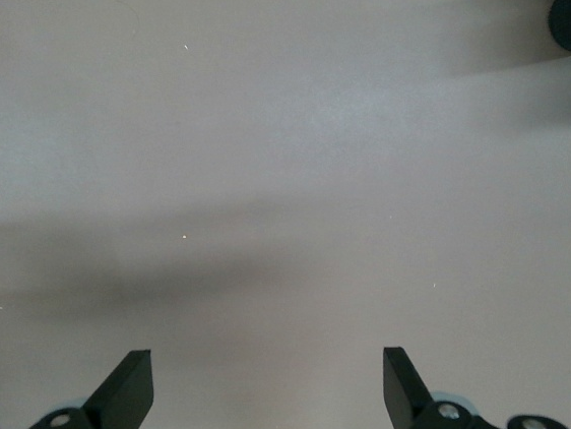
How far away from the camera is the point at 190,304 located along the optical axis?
0.617 meters

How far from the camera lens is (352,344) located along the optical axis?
2.039 ft

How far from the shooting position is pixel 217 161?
1.905ft

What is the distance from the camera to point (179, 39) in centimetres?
55.5

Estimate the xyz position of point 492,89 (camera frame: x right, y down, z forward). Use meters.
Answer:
(0.298, -0.180, 0.555)

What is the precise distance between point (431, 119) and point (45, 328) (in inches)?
26.65

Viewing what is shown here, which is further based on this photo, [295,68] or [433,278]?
[433,278]

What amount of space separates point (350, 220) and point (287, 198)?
3.93 inches

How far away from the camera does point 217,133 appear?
0.575 meters

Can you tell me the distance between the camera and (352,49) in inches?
21.72

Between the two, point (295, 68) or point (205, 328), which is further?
point (205, 328)

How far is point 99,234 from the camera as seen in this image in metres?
0.603

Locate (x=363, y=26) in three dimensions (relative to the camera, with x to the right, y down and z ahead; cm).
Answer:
(11.0, -26.4, 54.7)

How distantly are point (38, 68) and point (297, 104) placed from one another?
376 mm

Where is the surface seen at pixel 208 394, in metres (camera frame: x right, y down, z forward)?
(-0.124, 0.293, 0.641)

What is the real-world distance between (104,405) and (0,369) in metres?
0.684

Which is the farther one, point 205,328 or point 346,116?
point 205,328

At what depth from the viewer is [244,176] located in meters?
0.583

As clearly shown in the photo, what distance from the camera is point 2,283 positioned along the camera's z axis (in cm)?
61.8

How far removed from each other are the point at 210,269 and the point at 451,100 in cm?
43.6

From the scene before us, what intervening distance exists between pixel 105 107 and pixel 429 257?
53.1 cm
